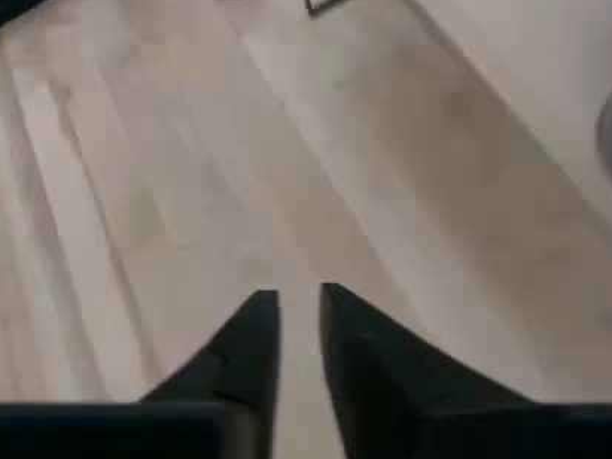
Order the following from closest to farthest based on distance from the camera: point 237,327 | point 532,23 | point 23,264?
1. point 237,327
2. point 532,23
3. point 23,264

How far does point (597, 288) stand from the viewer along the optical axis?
1.099 ft

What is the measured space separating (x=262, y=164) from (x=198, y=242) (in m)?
0.086

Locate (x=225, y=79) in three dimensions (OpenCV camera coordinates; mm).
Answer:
(-78, -143, 449)

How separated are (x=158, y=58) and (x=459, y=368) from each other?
1.582 feet

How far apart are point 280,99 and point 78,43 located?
25.8cm

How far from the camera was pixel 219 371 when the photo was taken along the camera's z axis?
6.4 cm

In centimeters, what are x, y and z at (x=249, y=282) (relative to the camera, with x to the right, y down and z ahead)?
(-4.5, 4.1, 37.2)

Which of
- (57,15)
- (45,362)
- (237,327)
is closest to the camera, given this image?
(237,327)

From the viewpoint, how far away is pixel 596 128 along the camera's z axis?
0.714 feet

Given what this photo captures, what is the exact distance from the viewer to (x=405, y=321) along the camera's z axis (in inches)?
13.59

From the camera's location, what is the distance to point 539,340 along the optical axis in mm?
328

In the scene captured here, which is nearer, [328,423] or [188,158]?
[328,423]

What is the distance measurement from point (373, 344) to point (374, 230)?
0.300 metres

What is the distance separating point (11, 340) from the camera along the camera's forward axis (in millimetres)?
386

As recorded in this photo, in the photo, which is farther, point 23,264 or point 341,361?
point 23,264

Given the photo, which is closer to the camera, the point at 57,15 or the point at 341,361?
the point at 341,361

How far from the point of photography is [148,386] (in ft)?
1.162

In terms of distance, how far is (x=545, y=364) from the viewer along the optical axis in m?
0.323

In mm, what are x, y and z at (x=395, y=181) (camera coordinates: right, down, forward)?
(68, -38, 385)

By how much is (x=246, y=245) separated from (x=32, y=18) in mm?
415

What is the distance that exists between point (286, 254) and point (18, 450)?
0.343 metres

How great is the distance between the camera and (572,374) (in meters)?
0.319
